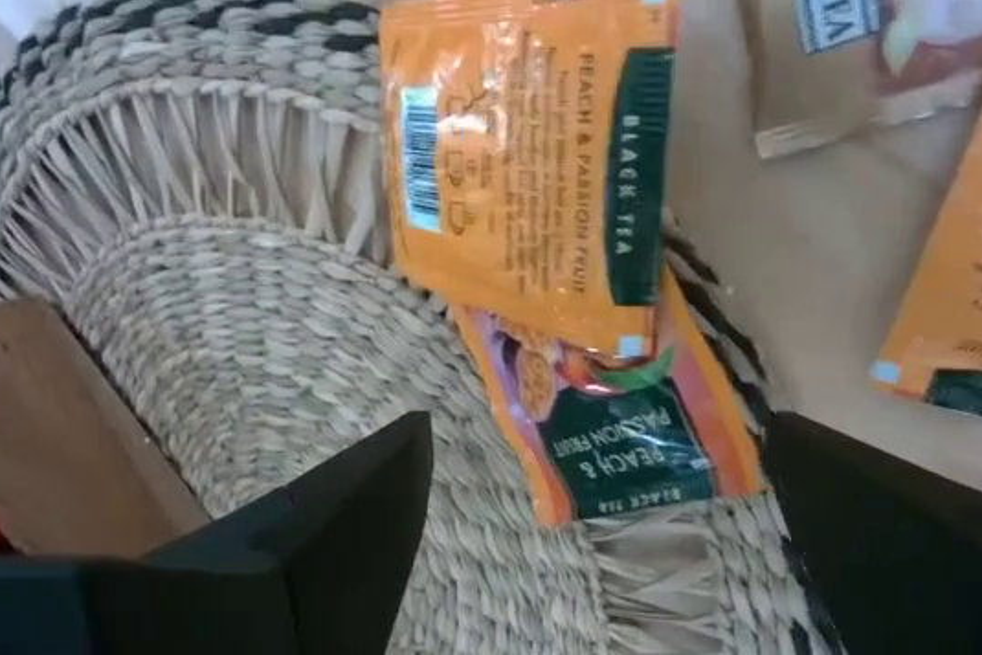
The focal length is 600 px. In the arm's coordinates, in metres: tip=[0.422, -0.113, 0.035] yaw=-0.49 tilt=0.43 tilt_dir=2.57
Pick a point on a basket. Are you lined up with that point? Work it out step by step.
Basket: pixel (195, 309)
Going straight down, the gripper lands at: (629, 392)
Offset right in the image ≈ -0.154 m
Offset up in the image ≈ -0.005 m (measured in the arm's xy plane; from this camera angle, the point appears above the landing spot)
Image right, in the arm's axes = (cos(yaw), sin(yaw)) = (cos(-0.49), sin(-0.49)) = (0.882, -0.471)
Image up, in the arm's axes = (-sin(yaw), cos(yaw)) = (0.471, 0.882)
Move = offset right × image right + offset up × image up = -0.154 × (0.882, -0.471) + (-0.005) × (0.471, 0.882) = (-0.138, 0.068) m
Target = tip + move = (0.422, -0.113) + (-0.138, 0.068) = (0.284, -0.045) m
Length of the move = √((-0.138)² + 0.068²) = 0.154 m
Lined up (within 0.02 m)? 0.154 ≥ 0.02, so no
